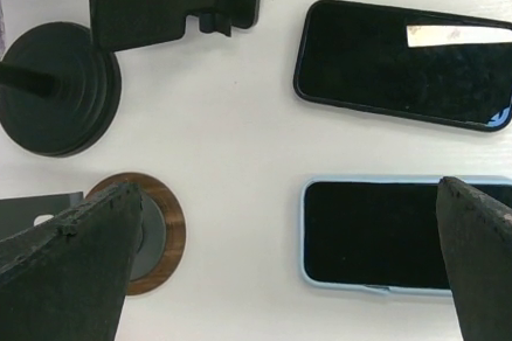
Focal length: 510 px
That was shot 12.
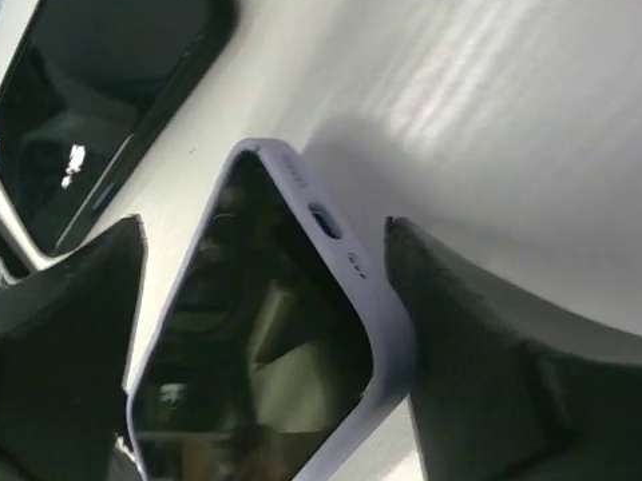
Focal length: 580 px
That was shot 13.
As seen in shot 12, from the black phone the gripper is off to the left.
